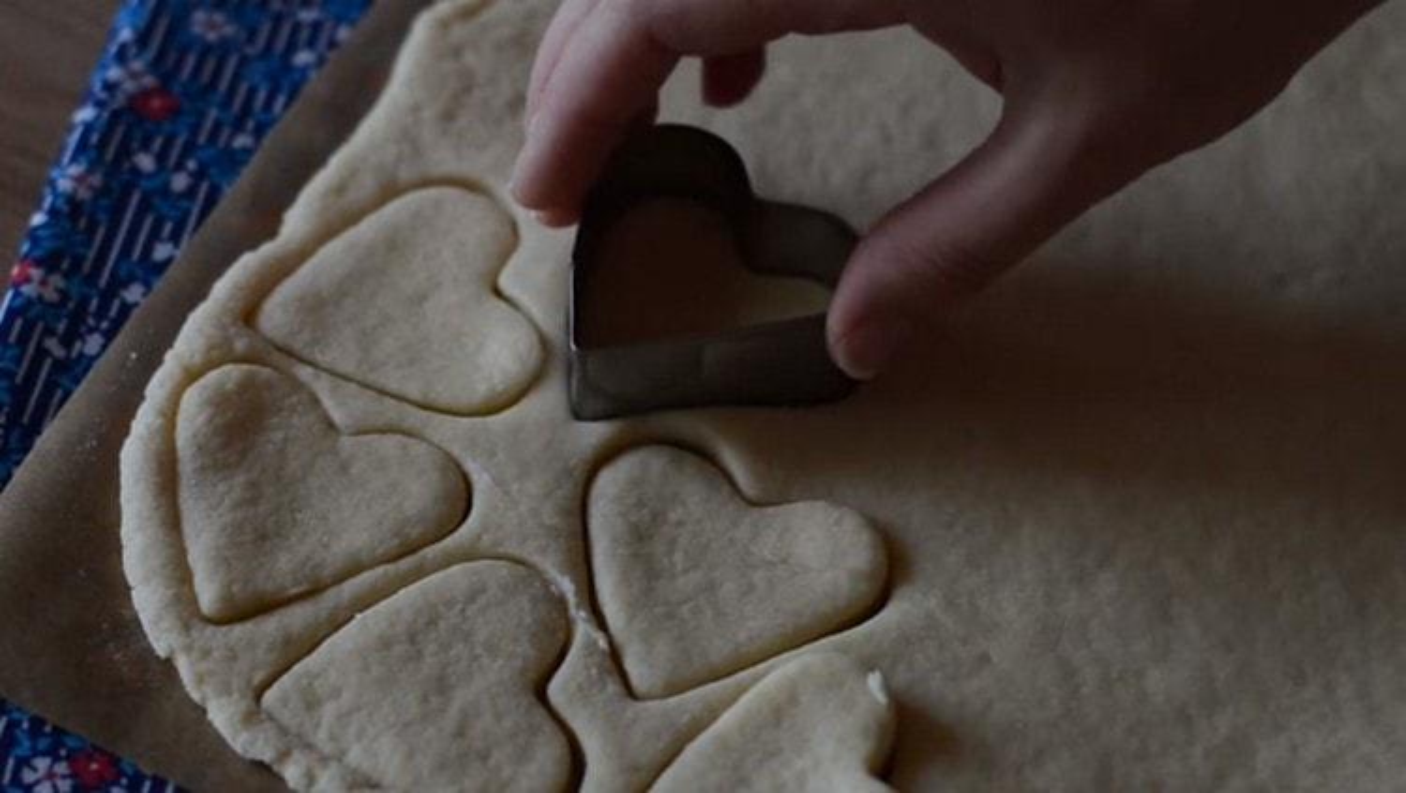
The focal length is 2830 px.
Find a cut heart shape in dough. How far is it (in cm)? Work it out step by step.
Location: (718, 570)
Edges: (591, 552), (880, 589)
Apparent span = √((880 - 591)² + (589 - 552)²) = 291 px
Real span ≈ 5.4 cm
Depth = focal length · real span / apparent span = 2830 · 5.4 / 291 = 52.5 cm
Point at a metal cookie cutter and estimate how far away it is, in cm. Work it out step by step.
Location: (711, 353)
Edges: (677, 124), (726, 402)
Apparent span = √((726 - 677)² + (402 - 124)²) = 282 px
Real span ≈ 5.5 cm
Depth = focal length · real span / apparent span = 2830 · 5.5 / 282 = 55.2 cm
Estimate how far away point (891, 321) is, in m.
0.52
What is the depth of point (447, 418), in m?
0.55
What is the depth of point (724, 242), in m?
0.57
